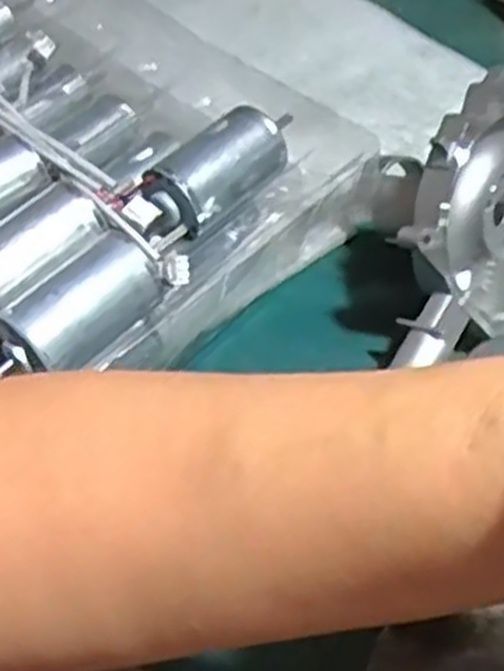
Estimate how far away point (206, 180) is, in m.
0.411
